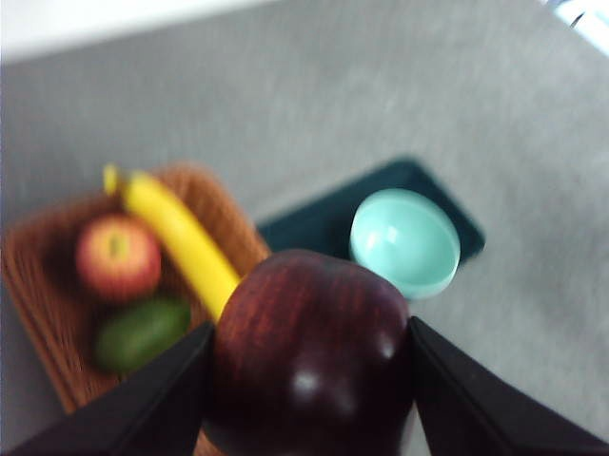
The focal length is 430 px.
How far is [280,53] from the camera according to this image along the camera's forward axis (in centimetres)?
62.4

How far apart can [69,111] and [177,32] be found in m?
0.191

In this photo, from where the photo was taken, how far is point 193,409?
0.334ft

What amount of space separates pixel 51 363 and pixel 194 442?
0.281 metres

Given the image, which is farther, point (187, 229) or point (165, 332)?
point (187, 229)

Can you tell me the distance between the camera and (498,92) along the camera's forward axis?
0.703 metres

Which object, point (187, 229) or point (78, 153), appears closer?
point (187, 229)

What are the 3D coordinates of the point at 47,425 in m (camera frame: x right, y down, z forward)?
(-0.217, 0.162, 0.354)

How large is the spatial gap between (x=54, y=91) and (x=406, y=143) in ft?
1.456

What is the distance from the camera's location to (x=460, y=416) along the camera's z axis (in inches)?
3.33

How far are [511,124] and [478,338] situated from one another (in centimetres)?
36.2

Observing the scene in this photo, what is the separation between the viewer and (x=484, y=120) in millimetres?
663

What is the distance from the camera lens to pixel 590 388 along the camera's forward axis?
0.494m

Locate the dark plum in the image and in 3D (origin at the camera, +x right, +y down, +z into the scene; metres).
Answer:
[309,356], at (0.000, 0.028, 0.094)

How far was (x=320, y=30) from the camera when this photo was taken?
2.198 feet

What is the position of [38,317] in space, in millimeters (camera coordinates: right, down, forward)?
(-211, 69, 336)

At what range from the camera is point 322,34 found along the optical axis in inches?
26.23

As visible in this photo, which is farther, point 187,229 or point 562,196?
point 562,196
